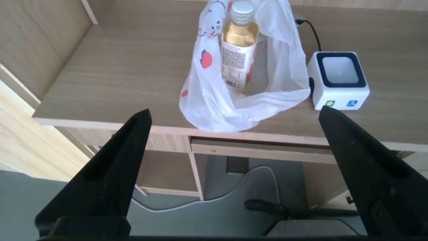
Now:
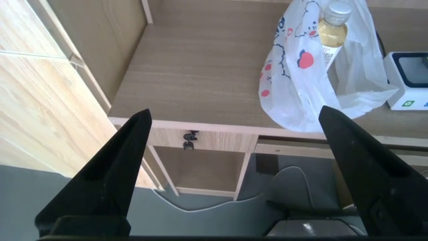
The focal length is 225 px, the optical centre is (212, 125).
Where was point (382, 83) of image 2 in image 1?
[302, 83]
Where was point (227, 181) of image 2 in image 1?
[189, 181]
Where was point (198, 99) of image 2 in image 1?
[125, 99]
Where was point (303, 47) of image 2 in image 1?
[204, 47]
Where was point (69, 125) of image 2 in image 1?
[11, 125]
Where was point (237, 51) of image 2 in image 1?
[175, 52]
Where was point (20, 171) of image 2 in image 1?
out of view
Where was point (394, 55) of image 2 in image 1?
[318, 54]
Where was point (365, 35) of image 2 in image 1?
[290, 34]
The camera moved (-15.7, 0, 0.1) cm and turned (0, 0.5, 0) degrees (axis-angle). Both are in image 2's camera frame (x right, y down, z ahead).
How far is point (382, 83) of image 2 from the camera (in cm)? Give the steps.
In image 1: (302, 83)
Lens distortion: small
With the camera's turn undone = (302, 83) rotated by (0, -0.5, 0) degrees = (300, 83)
Disparity in x = 300 - 382 = -82 px
Pixels from centre = 300 - 212 = 88 px
Depth = (focal length · move right - pixels from centre · move ahead) / disparity = (225 · (-15.7) - 88 · 0.1) / (-82) = (-3532.5 - 8.8) / (-82) = -3541.3 / (-82) = 43.2 cm
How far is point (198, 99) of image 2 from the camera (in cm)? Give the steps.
In image 1: (125, 99)
Lens distortion: small
With the camera's turn undone = (125, 99) rotated by (0, -0.5, 0) degrees = (123, 99)
Disparity in x = 123 - 198 = -75 px
Pixels from centre = 123 - 212 = -89 px
Depth = (focal length · move right - pixels from centre · move ahead) / disparity = (225 · (-15.7) - (-89) · 0.1) / (-75) = (-3532.5 - (-8.9)) / (-75) = -3523.6 / (-75) = 47.0 cm
